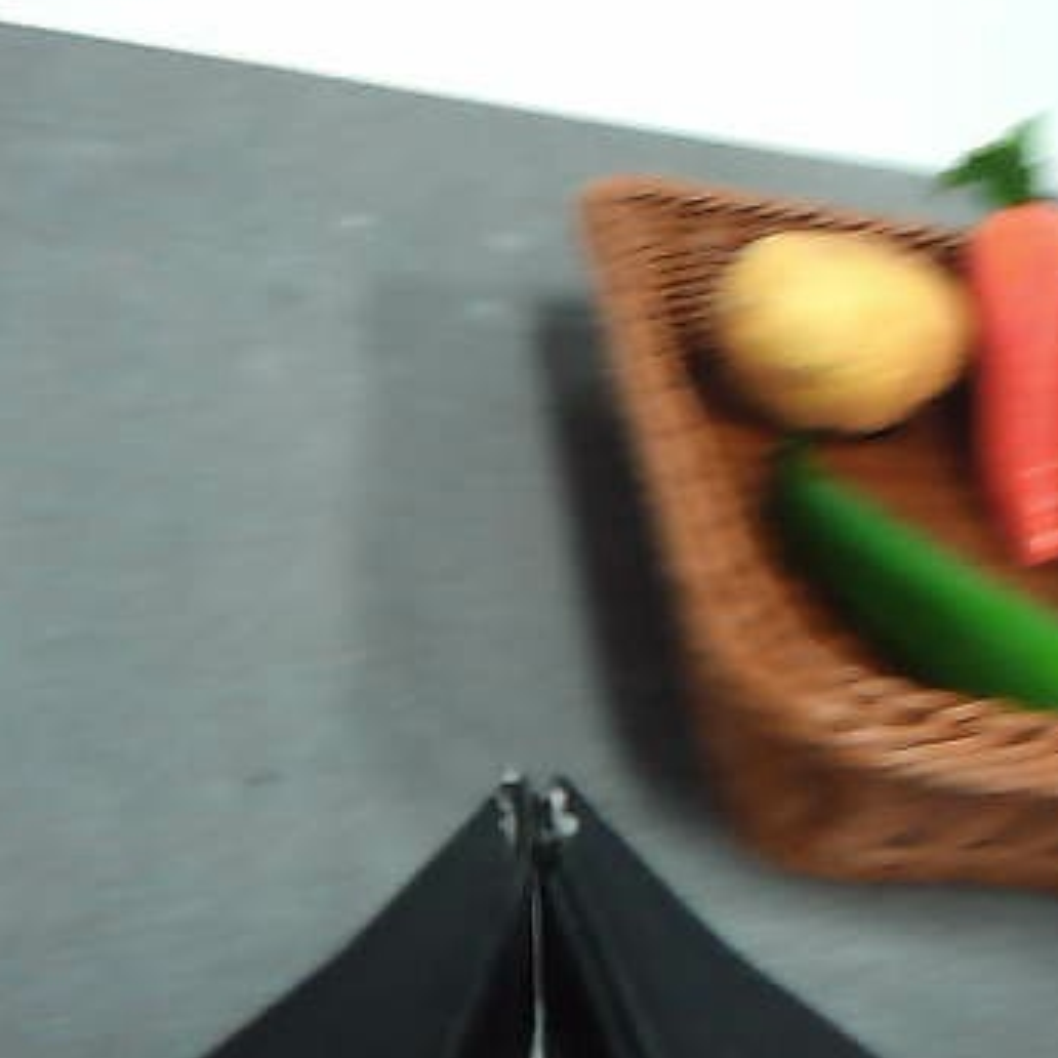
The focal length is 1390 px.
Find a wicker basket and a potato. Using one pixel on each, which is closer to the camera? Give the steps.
Wicker basket: at (976, 788), depth ~ 25.5 cm
Potato: at (844, 327), depth ~ 41.8 cm
Comparison: 25.5 < 41.8
Closer: wicker basket
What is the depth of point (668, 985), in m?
0.09
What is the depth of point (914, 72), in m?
0.74
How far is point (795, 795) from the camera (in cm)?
27.2
